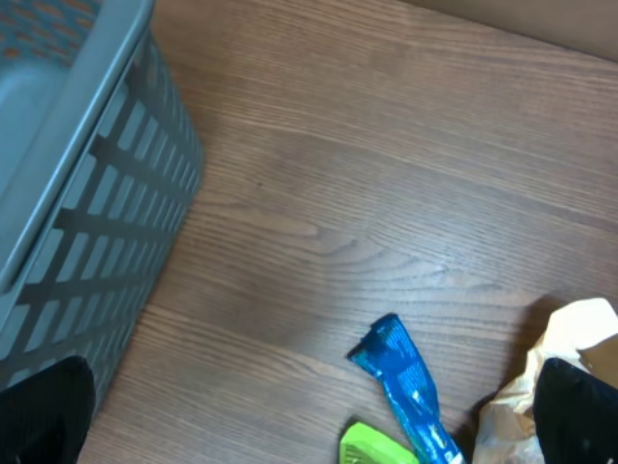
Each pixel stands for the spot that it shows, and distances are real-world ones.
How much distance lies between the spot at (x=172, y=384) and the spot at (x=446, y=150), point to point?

0.358 m

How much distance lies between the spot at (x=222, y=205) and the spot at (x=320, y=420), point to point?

0.232 m

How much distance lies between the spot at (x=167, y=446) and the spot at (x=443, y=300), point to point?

0.303 m

